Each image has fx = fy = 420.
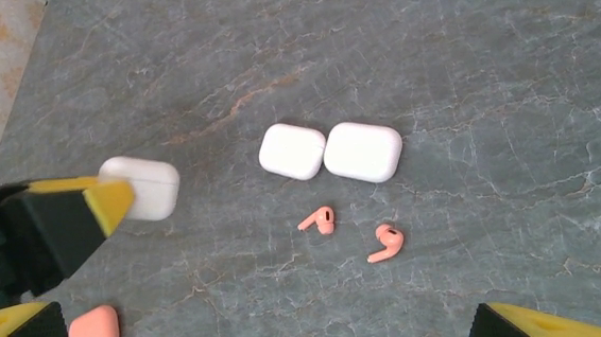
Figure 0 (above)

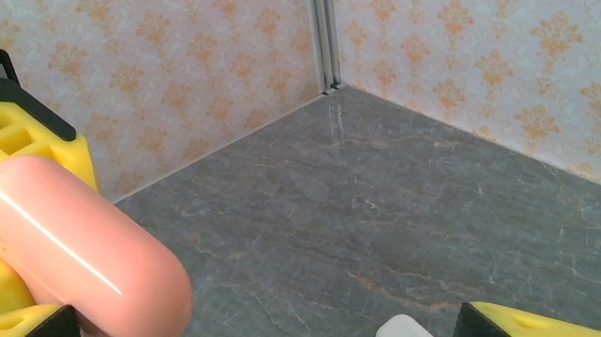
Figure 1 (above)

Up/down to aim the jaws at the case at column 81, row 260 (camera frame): Up
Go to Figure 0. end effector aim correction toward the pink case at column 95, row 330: Left: 7 inches, down: 10 inches
